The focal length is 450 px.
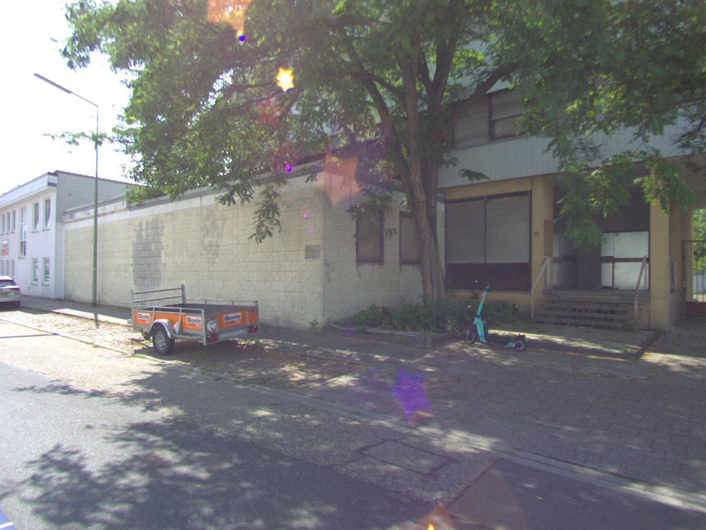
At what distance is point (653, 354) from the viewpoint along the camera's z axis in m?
8.64

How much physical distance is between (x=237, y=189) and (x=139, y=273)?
646 centimetres

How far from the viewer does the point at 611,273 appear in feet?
53.8

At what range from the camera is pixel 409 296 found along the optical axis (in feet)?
43.9

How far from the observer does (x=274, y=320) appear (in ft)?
37.4

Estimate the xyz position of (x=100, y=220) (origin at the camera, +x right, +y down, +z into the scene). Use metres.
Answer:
(-10.97, -1.89, 18.64)

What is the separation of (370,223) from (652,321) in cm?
752

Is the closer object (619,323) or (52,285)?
(619,323)

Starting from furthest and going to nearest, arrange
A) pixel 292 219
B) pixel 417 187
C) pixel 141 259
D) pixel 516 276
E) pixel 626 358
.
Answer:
pixel 141 259 → pixel 516 276 → pixel 292 219 → pixel 417 187 → pixel 626 358

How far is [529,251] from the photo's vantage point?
44.1 feet

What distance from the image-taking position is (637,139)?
225 inches

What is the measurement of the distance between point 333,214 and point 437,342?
3.90 meters

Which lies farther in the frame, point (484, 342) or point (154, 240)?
point (154, 240)

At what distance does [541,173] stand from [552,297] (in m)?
3.42

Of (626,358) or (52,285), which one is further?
(52,285)

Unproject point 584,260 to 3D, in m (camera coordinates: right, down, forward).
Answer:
(8.36, -0.17, 16.81)

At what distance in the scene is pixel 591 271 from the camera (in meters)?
16.7

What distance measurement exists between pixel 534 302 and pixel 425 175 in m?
4.49

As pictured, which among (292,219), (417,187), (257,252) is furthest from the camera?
(257,252)

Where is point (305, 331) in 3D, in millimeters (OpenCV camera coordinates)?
(-1159, 1555, 10725)

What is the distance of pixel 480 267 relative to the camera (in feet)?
47.2

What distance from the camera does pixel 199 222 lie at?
13.7 meters

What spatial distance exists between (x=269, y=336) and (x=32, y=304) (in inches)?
626
